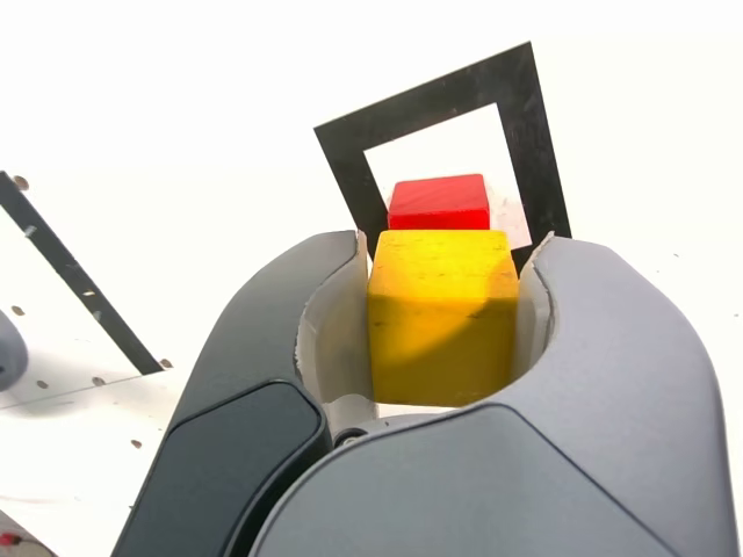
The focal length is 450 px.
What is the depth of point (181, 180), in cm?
23.0
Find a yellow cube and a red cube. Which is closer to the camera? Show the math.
Yellow cube: pixel (440, 315), depth ≈ 11.2 cm
Red cube: pixel (438, 202), depth ≈ 18.5 cm
Compare the depths: 11.2 < 18.5
Closer to the camera: yellow cube
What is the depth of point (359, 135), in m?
0.205
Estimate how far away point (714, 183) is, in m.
0.192
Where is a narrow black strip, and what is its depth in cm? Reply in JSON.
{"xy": [71, 272], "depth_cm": 27.3}
